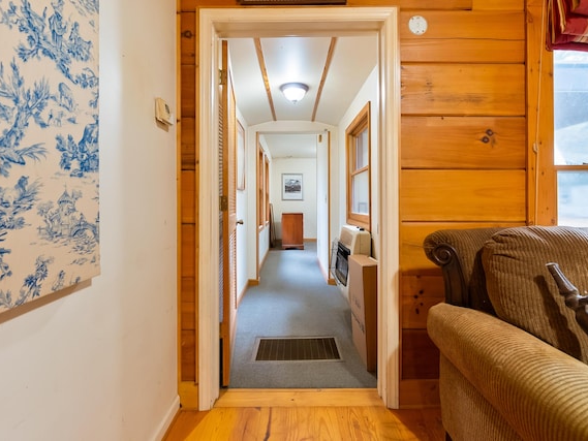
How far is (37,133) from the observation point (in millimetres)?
626

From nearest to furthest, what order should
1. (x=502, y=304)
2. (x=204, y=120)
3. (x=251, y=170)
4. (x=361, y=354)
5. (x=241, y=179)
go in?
(x=502, y=304) → (x=204, y=120) → (x=361, y=354) → (x=241, y=179) → (x=251, y=170)

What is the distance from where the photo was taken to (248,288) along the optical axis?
3.59m

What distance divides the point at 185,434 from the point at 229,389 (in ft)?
1.12

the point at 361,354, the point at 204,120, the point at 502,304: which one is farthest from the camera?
the point at 361,354

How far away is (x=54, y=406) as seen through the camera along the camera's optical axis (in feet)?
2.33

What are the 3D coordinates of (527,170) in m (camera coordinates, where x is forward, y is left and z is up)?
(1.47, -1.13, 0.24)

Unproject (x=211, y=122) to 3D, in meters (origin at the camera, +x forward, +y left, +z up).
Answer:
(1.46, 0.40, 0.47)

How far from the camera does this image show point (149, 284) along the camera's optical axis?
117 centimetres

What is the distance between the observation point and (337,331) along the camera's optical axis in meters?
2.38

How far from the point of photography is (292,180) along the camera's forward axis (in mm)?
7773

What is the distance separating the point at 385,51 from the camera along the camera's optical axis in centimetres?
145

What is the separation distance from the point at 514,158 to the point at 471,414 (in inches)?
46.2

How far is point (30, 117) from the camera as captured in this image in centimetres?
61

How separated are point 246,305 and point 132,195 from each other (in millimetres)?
2170

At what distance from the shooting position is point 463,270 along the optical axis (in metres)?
1.12

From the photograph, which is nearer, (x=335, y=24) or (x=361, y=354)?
(x=335, y=24)

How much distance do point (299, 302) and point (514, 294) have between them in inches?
92.2

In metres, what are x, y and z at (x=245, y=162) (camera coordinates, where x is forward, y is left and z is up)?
(3.89, 0.62, 0.74)

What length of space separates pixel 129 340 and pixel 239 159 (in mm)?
2394

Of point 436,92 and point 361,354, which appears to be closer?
point 436,92

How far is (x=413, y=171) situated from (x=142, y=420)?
154 centimetres
